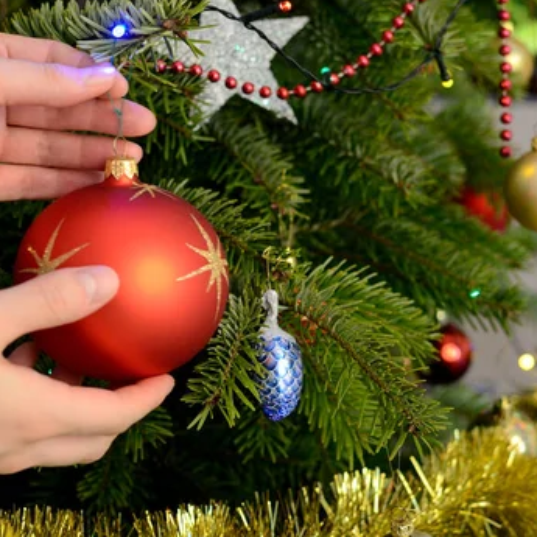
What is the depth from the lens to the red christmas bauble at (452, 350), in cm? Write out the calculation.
Opposite edges: (452, 323), (436, 384)
Actual span across the line of sight ≈ 5.7 cm
Apparent span = √((452 - 436)² + (384 - 323)²) = 63 px
Focal length ≈ 1000 px
Depth = focal length × actual span / apparent span = 1000 × 5.7 / 63 = 90.5 cm
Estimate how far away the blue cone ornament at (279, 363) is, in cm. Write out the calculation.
Opposite edges: (275, 290), (275, 421)
Actual span across the line of sight ≈ 7.2 cm
Apparent span = 421 - 290 = 131 px
Depth = focal length × actual span / apparent span = 1000 × 7.2 / 131 = 55.0 cm
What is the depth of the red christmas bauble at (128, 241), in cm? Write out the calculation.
Opposite edges: (121, 158), (121, 383)
Actual span across the line of sight ≈ 11.1 cm
Apparent span = 383 - 158 = 225 px
Depth = focal length × actual span / apparent span = 1000 × 11.1 / 225 = 49.3 cm
